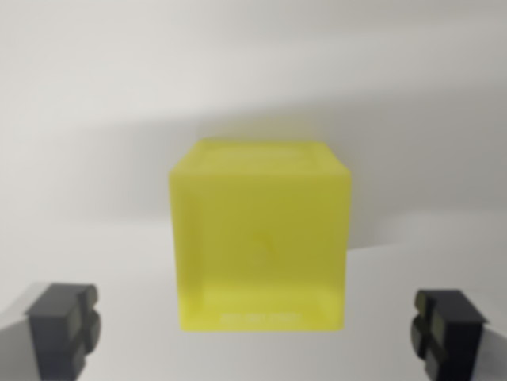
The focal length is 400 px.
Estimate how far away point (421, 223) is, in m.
0.178
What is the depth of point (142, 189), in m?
0.174
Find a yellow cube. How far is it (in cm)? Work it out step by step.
Position in the image: (259, 208)
Endpoints: (174, 235), (347, 235)
Span in pixels = 347 - 174 = 173 px
Real span ≈ 5.2 cm
Depth = focal length · real span / span in pixels = 400 · 5.2 / 173 = 12.0 cm
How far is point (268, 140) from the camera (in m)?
0.167
